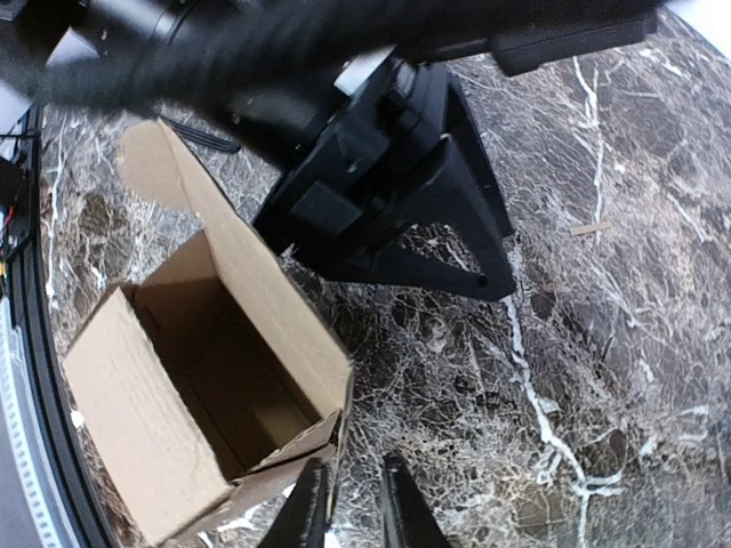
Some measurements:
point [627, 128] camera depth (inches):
9.0
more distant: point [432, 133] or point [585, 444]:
point [585, 444]
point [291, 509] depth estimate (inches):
2.7
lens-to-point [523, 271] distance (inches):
8.7
